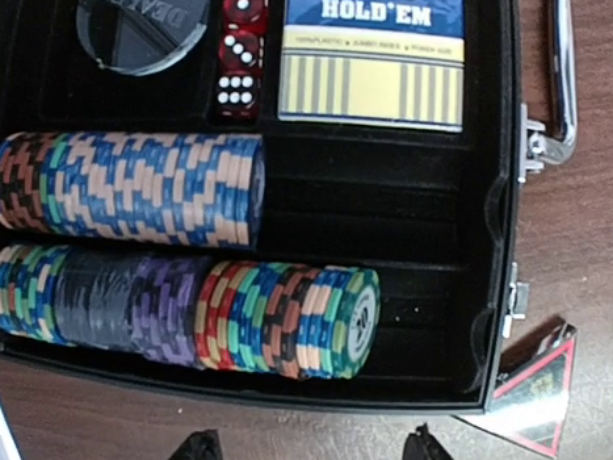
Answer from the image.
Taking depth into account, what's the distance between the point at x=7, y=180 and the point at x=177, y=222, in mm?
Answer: Around 69 mm.
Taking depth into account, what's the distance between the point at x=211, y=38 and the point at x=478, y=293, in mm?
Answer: Around 136 mm.
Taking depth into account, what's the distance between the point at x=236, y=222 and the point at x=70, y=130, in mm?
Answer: Around 83 mm.
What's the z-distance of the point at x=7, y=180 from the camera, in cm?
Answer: Around 13 cm.
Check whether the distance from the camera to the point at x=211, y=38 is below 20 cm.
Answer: Yes.
